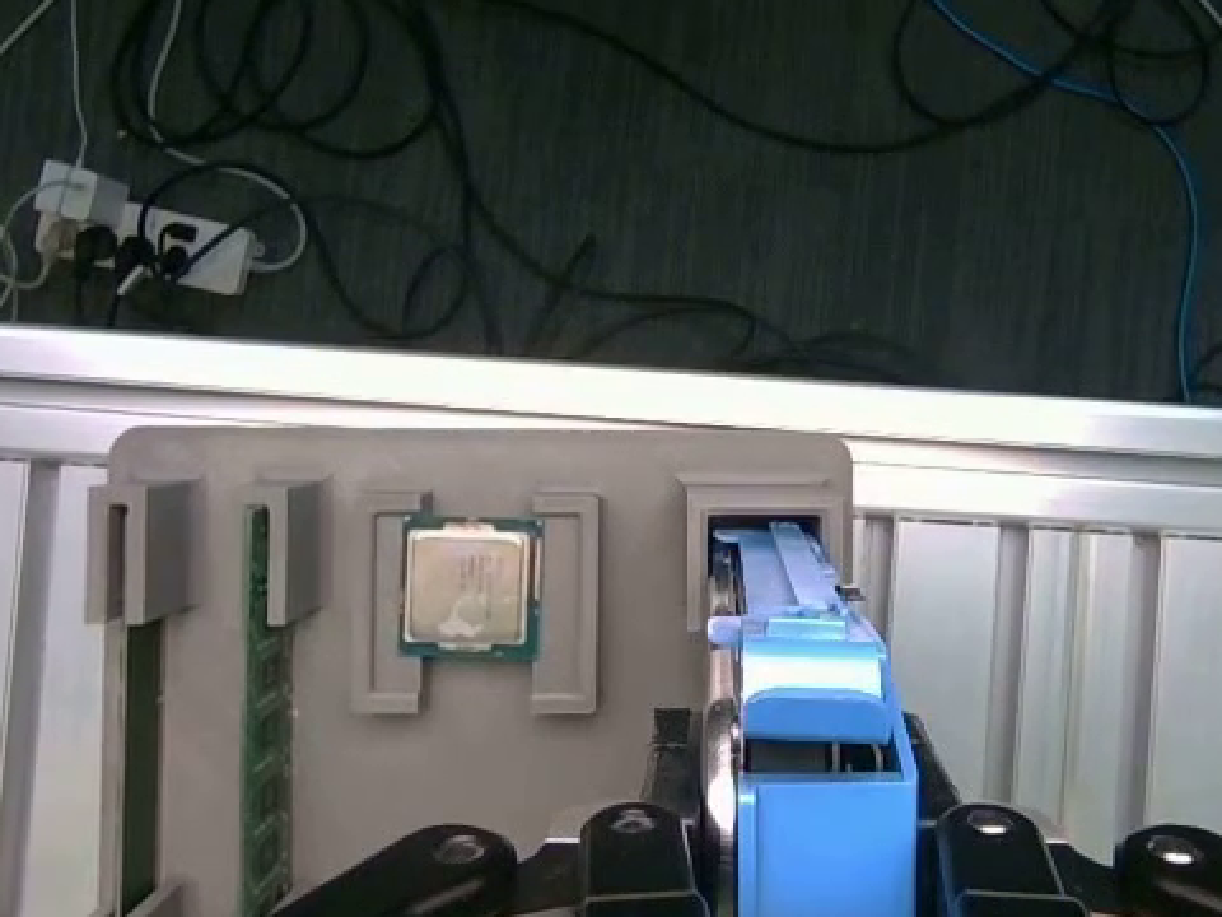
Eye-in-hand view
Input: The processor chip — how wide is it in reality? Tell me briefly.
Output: Somewhere near 3.5 cm.
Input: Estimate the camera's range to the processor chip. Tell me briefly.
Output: That's 26.6 cm.
